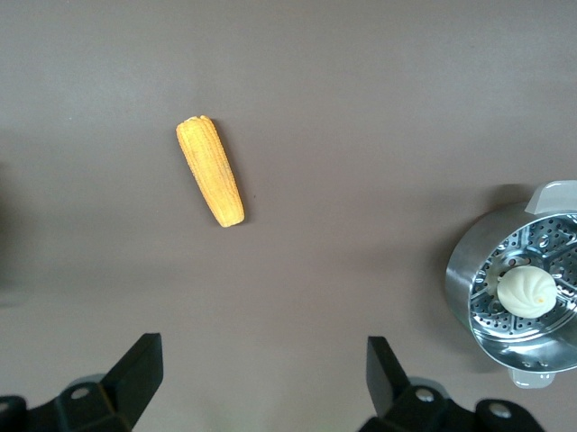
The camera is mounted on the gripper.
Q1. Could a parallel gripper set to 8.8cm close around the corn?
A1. yes

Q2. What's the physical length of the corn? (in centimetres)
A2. about 15.2cm

